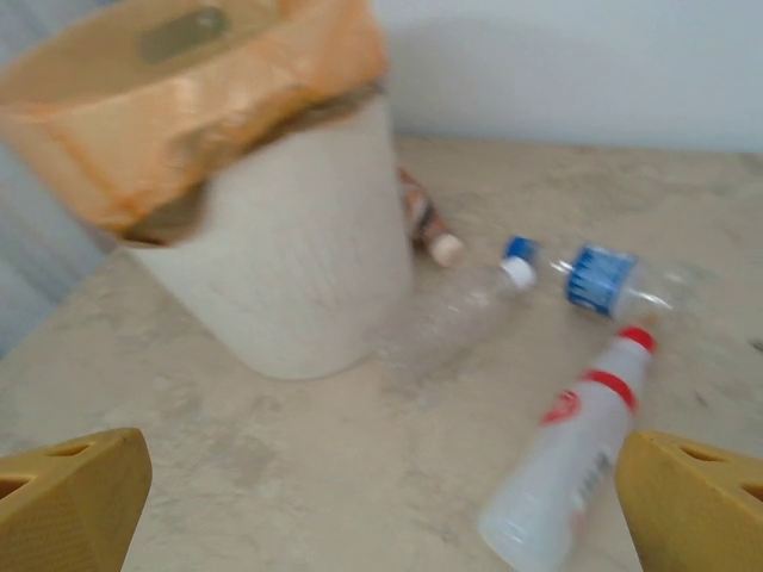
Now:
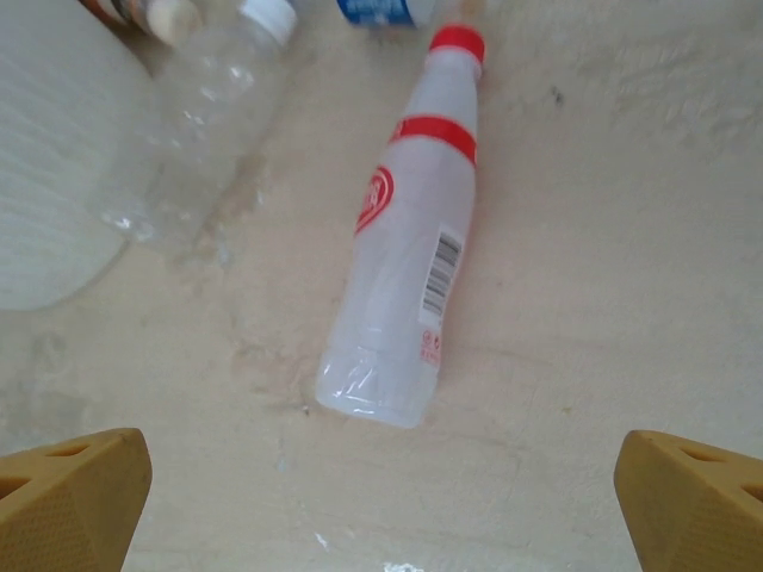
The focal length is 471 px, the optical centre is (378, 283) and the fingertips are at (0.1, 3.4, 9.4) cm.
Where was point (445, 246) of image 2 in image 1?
[602, 459]
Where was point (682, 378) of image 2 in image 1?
out of view
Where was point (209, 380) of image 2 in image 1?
[376, 482]
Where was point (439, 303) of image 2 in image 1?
[587, 495]
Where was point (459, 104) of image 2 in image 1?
[633, 377]
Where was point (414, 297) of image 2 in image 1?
[574, 481]
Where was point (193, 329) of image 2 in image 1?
[379, 441]
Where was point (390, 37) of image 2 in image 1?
[587, 316]
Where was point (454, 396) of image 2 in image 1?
out of view
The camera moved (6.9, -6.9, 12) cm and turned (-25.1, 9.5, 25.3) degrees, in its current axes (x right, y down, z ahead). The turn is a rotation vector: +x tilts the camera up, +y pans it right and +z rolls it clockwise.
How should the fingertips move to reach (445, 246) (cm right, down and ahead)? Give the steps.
In image 1: (602, 459)
Lens distortion: small
Corrected for the turn = (602, 459) rotated by (25.1, -9.5, -25.3) degrees = (515, 161)
Disparity in y = 161 - 246 = -85 px
Pixels from centre = 161 - 283 = -122 px
Depth = (focal length × move down - pixels from centre × move ahead) / disparity = (471 × (-6.9) - (-122) × 12) / (-85) = (-3249.9 - (-1464)) / (-85) = -1785.9 / (-85) = 21.0 cm
Right of the camera = (x - centre x) × depth / focal length = (445 - 378) × 21.0 / 471 = 3.0 cm
Down from the camera = (y - centre y) × depth / focal length = (246 - 283) × 21.0 / 471 = -1.6 cm
Offset = (right, down, depth) - fingertips = (3.0, -1.6, 21.0) - (0.1, 3.4, 9.4) = (2.9, -5.0, 11.6) cm
Between the fingers? no
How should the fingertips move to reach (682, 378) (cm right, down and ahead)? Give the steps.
In image 1: out of view, so can't triangulate
Estimated depth ≈ 21.3 cm
Right of the camera ≈ 13.9 cm
Down from the camera ≈ 4.4 cm
Offset = (right, down, depth) - fingertips = (13.9, 4.4, 21.3) - (0.1, 3.4, 9.4) = (13.8, 1.0, 11.9) cm
Between the fingers? no
